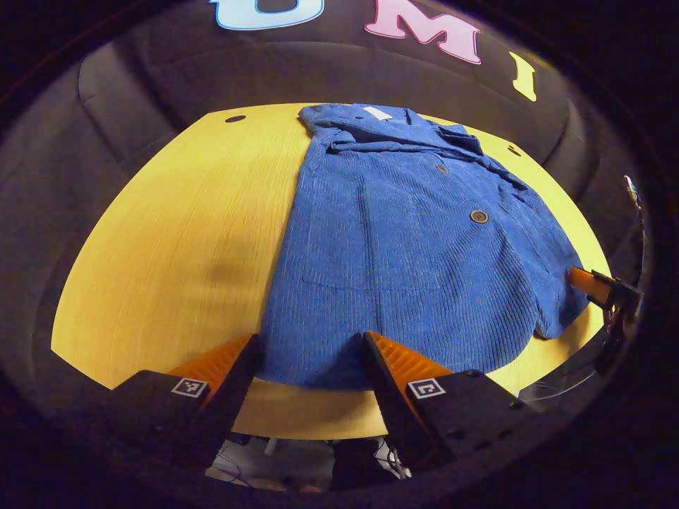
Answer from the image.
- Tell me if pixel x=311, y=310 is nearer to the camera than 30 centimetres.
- Yep
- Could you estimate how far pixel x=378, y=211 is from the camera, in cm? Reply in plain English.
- Pixel x=378, y=211 sits 22.9 centimetres from the camera.
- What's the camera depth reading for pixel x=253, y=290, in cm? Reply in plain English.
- Pixel x=253, y=290 appears at a camera distance of 16.8 centimetres.
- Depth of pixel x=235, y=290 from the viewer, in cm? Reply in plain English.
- The camera is separated from pixel x=235, y=290 by 16.6 centimetres.
